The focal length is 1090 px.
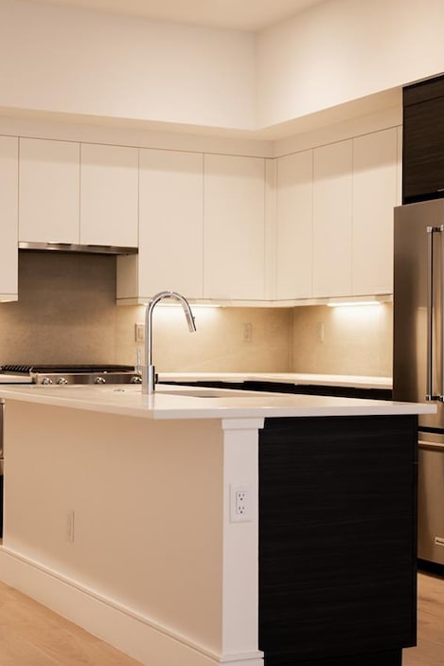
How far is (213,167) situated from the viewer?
6.93 metres

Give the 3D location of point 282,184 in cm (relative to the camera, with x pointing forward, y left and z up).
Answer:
(699, -39, 95)

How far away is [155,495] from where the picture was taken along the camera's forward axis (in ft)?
11.9

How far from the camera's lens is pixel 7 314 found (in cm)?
664

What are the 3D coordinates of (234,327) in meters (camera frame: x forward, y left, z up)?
(7.41, -0.08, 0.04)

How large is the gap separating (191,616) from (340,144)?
3696 mm

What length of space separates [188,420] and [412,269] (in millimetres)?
2149

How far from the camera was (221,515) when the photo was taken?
3181 millimetres

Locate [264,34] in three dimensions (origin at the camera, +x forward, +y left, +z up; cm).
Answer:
(661, -26, 181)

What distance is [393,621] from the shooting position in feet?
11.3

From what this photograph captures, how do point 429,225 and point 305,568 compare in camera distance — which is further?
point 429,225

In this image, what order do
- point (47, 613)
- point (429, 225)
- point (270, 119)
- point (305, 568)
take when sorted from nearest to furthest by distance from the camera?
point (305, 568), point (47, 613), point (429, 225), point (270, 119)

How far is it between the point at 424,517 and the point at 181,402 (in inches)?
81.8

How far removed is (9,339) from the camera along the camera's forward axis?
6643mm

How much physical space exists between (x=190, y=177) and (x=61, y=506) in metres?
2.98

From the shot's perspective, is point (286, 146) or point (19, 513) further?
point (286, 146)

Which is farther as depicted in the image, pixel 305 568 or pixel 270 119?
pixel 270 119

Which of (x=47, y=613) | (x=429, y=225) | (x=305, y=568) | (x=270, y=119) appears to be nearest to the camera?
(x=305, y=568)

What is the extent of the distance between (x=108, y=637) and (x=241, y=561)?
3.07 feet

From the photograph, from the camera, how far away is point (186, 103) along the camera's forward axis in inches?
256

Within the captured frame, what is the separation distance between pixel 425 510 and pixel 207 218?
2588 millimetres

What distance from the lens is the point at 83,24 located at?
6.18 meters

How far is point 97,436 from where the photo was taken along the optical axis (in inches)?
161
